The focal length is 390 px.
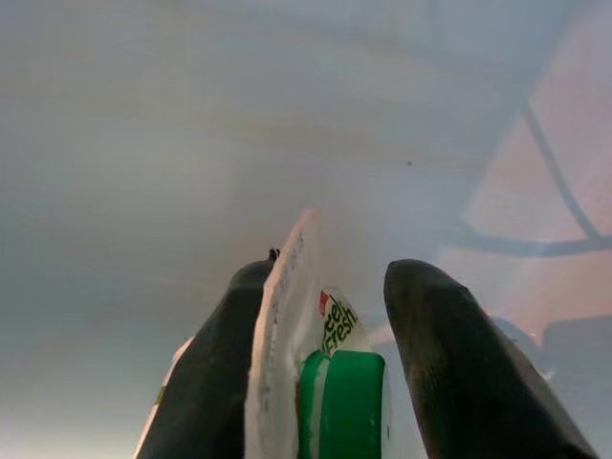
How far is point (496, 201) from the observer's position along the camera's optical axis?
14.0cm

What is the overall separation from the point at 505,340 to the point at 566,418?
0.015 meters

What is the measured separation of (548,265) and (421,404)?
0.105 m

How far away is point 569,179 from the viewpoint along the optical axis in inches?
5.40

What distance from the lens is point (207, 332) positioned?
0.218ft

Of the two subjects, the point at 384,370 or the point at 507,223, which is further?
the point at 507,223

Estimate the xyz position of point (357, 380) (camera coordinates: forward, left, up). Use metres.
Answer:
(0.078, -0.009, -0.030)

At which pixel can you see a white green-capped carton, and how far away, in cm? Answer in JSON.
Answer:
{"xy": [330, 383], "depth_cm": 7.7}

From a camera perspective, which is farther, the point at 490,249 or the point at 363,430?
the point at 490,249

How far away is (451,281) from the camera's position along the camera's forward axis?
8.5 cm

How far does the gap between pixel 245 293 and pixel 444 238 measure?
10.0 cm

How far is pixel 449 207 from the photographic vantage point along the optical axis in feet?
0.467

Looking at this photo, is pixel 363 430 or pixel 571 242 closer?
pixel 363 430

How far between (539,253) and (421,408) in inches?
4.07

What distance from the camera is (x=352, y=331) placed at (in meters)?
0.127

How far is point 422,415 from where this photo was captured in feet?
0.238

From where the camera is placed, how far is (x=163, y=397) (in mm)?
63

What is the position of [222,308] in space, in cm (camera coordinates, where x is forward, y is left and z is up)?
(7.0, 1.6, -1.4)
